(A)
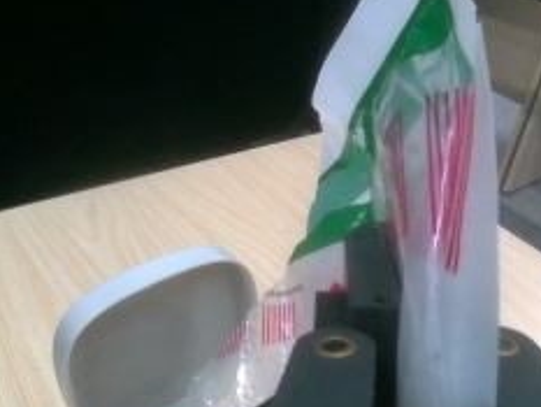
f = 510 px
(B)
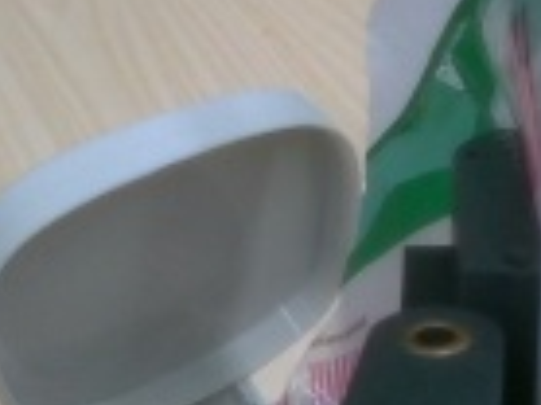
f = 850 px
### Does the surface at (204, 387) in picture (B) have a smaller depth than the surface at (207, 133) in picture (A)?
yep

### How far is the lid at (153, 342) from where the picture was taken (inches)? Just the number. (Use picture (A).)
7.4

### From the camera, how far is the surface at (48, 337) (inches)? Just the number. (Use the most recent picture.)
6.3

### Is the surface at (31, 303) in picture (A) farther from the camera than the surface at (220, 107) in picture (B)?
yep

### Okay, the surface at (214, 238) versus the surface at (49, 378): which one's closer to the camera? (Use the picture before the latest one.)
surface at (49, 378)

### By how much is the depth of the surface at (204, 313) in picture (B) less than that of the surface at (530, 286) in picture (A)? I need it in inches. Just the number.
9.9

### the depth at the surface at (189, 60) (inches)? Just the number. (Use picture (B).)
16.2

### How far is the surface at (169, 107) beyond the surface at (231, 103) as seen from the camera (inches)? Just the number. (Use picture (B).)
9.7

